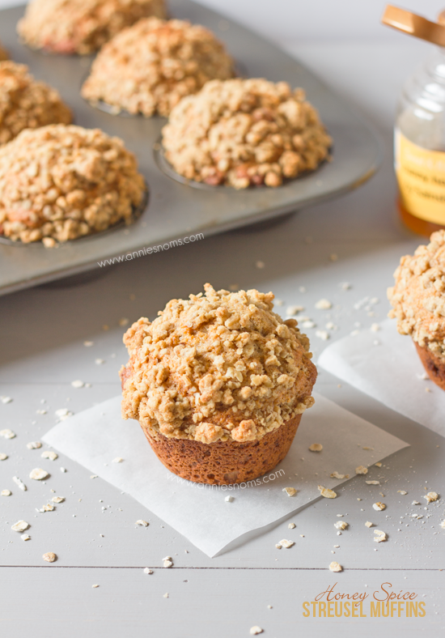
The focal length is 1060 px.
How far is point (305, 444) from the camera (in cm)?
43.9
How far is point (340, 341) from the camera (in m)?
0.492
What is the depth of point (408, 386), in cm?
46.7
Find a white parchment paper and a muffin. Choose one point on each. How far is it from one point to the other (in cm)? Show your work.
White parchment paper: at (208, 501), depth ≈ 41.4 cm
Muffin: at (218, 384), depth ≈ 39.3 cm
Difference across the image ≈ 4.7 cm
Depth difference = 41.4 - 39.3 = 2.1 cm
Distance = √(difference across the image² + depth difference²) = √(4.7² + 2.1²) = 5.1 cm
